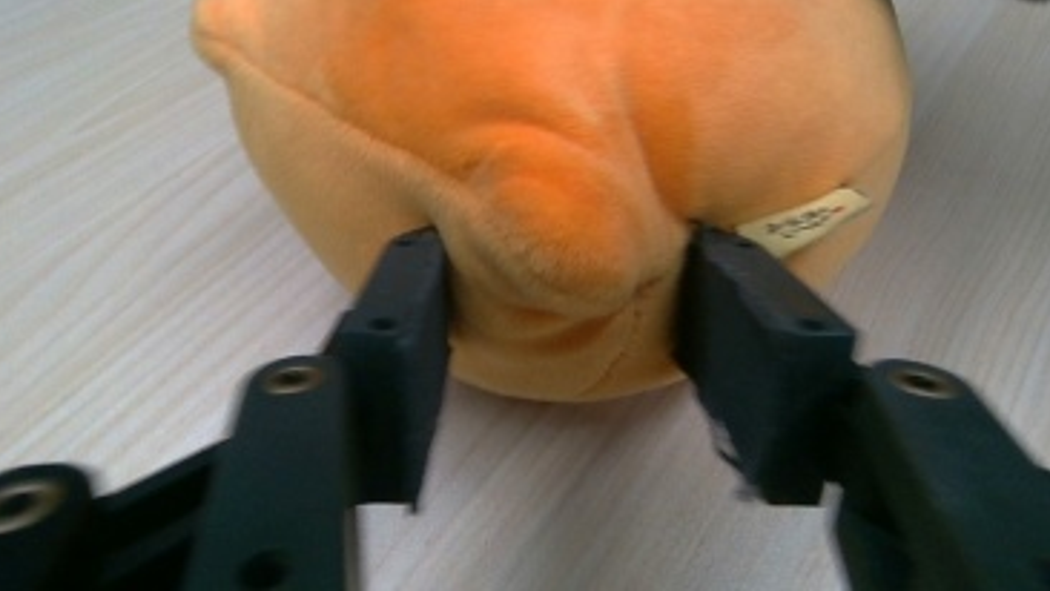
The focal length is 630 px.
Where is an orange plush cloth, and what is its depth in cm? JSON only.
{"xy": [552, 78], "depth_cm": 8.7}
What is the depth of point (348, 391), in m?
0.070
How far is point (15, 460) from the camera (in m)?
0.151
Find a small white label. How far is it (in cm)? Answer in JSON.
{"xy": [796, 225], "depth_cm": 9.8}
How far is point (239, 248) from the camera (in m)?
0.190
